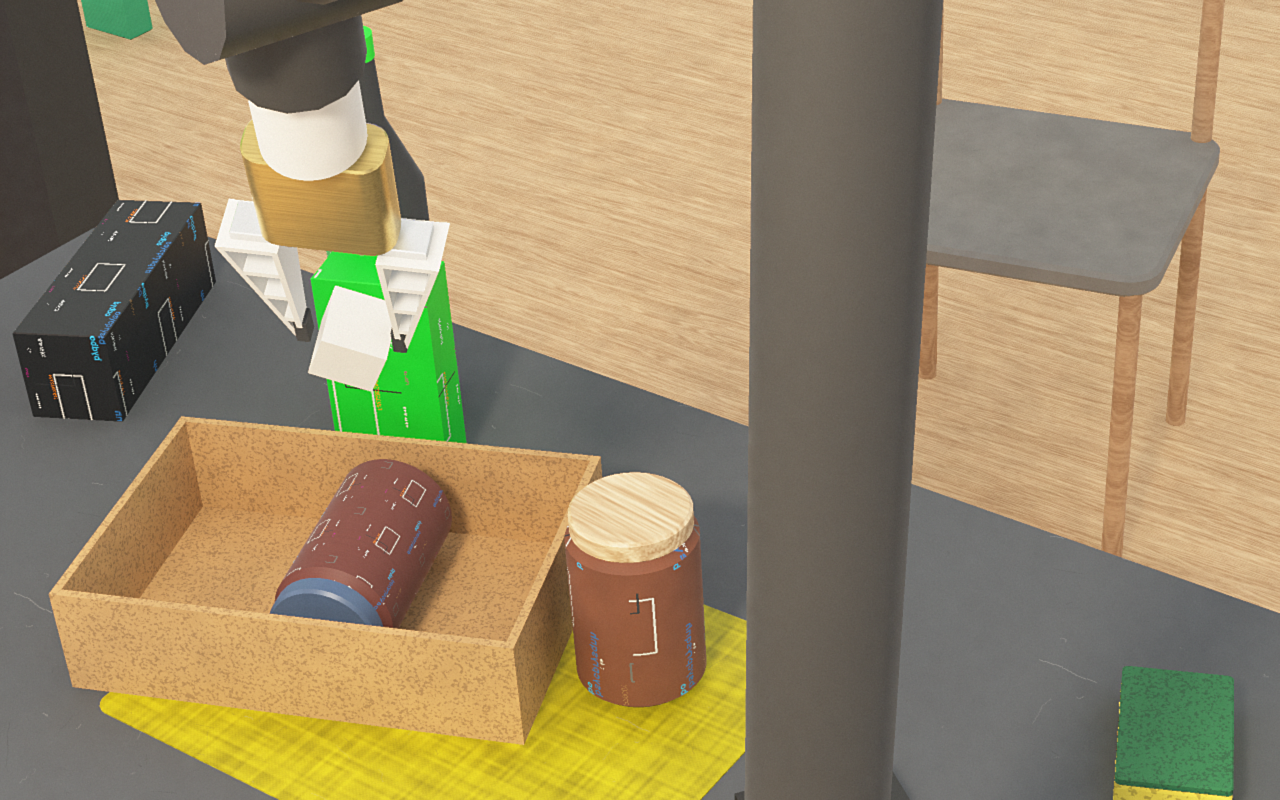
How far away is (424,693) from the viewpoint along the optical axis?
4.342ft

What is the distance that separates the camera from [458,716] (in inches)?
52.25

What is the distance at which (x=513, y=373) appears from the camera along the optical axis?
5.518 ft

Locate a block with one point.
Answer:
(352,339)

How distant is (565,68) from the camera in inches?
172.53

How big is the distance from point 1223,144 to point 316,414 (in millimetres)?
2678

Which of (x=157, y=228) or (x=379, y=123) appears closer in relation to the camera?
(x=379, y=123)

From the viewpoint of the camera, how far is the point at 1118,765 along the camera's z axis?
4.092ft

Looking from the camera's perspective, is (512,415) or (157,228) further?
(157,228)

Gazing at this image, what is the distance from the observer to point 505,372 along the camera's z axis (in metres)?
1.684

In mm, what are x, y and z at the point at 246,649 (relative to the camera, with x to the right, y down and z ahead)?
(-240, 152, 1340)

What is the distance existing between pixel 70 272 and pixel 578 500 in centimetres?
57.8

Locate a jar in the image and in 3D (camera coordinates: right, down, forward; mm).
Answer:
(369,548), at (-169, 93, 1373)

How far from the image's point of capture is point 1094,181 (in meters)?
2.889

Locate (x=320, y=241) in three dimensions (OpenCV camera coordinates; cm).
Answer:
(-14.7, -7.3, 100.8)

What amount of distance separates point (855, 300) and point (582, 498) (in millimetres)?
632

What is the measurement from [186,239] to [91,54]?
2.981 metres

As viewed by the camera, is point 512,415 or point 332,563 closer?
point 332,563

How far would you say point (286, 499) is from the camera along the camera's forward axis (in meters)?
1.527
